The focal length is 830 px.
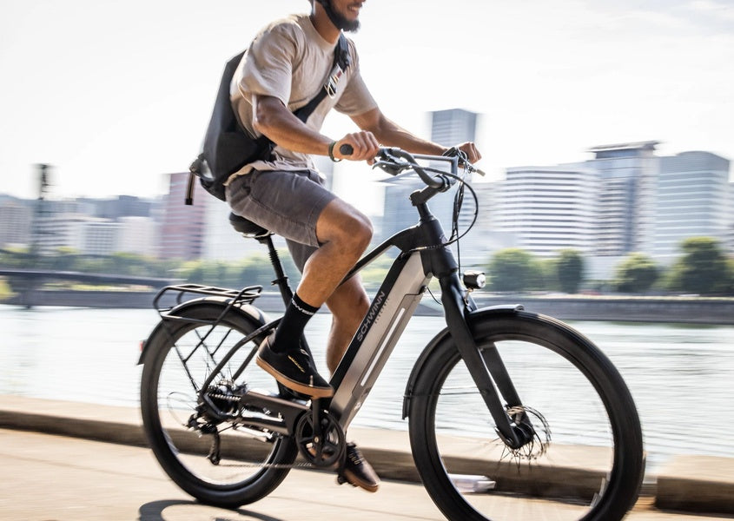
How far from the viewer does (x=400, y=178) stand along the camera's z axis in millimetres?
2605

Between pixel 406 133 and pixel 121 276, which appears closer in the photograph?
pixel 406 133

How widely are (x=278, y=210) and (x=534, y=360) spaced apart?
957 millimetres

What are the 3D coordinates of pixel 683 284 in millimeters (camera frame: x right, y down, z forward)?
(26119, 1973, 68750)

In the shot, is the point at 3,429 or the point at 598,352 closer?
the point at 598,352

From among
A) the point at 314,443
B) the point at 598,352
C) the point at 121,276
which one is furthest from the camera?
the point at 121,276

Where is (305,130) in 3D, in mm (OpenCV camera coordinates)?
(-185, -390, 2502)

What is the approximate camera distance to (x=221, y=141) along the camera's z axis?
2.79 m

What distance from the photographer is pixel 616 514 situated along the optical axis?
2244 mm

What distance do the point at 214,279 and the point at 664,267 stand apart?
3935cm

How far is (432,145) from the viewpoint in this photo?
3.08 meters

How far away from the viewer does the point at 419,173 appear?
2.50 m

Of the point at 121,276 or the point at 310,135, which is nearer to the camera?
the point at 310,135

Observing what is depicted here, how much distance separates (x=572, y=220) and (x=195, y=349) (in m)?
71.3

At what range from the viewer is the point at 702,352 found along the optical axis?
2617cm

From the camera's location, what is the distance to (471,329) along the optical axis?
97.2 inches

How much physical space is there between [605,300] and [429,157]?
52041mm

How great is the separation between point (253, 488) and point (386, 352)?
75 centimetres

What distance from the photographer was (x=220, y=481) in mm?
3129

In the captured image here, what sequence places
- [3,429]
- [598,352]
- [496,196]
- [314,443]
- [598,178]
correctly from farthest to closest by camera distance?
[598,178] → [496,196] → [3,429] → [314,443] → [598,352]

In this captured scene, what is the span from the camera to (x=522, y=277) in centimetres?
6850

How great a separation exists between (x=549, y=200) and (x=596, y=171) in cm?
6527

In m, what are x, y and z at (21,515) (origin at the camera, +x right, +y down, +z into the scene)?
(-1.15, 0.85, 2.76)
